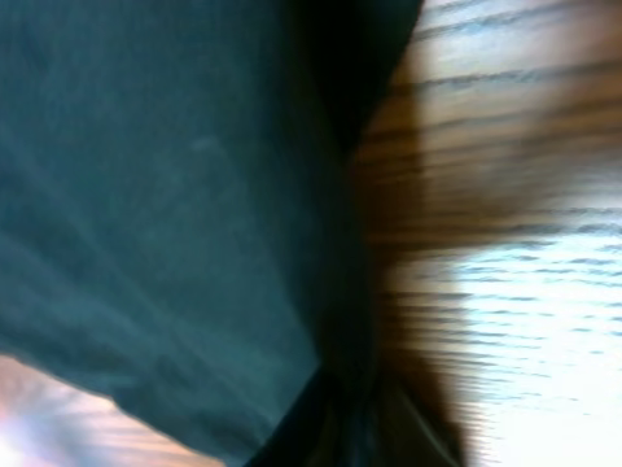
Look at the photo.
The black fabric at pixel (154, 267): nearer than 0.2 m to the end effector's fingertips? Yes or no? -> Yes
